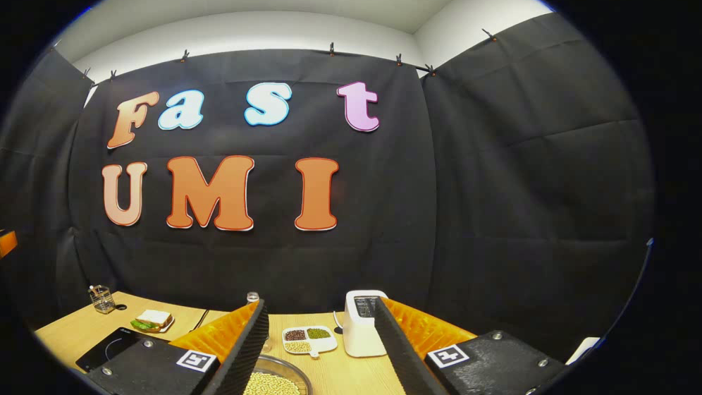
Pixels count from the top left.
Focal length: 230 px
Depth-wise, of the surface at (280, 362) and the surface at (225, 277), the nearer is the surface at (280, 362).
In the depth comparison of the surface at (352, 162) and the surface at (216, 209), the closer one is the surface at (216, 209).
In camera coordinates, the surface at (486, 182) has a depth of twenty-nine inches.
